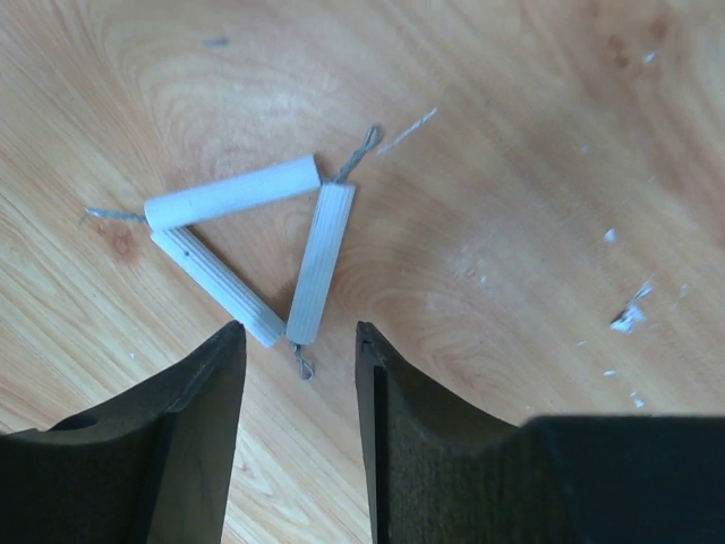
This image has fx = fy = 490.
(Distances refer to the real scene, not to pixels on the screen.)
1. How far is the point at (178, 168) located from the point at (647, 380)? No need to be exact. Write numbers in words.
Seven inches
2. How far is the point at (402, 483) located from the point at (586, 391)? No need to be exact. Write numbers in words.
Five inches
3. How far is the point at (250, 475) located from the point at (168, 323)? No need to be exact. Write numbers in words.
Three inches
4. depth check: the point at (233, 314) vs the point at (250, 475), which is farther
The point at (250, 475)
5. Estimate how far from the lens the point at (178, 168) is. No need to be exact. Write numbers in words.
Six inches
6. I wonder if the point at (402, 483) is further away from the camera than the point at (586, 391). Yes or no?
No
